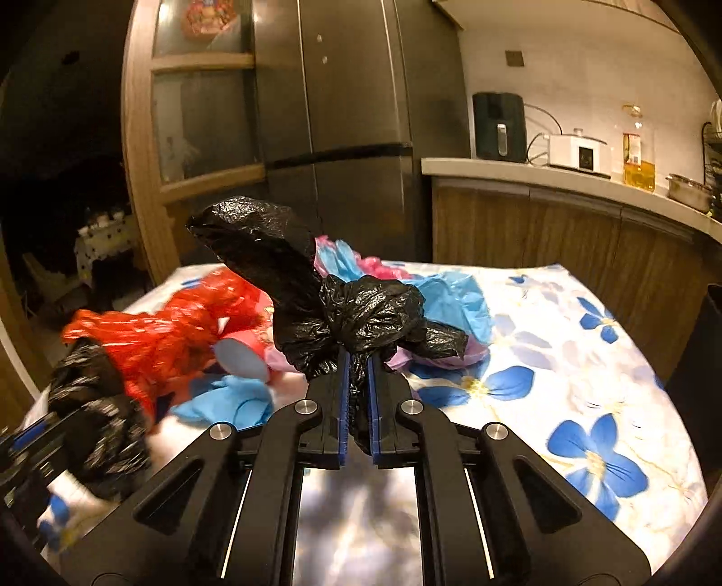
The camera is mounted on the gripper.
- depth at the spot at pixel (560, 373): 18 cm.
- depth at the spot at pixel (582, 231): 56 cm.
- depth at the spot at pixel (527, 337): 23 cm.
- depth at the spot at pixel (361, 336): 11 cm.
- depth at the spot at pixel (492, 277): 38 cm.
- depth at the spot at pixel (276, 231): 11 cm.
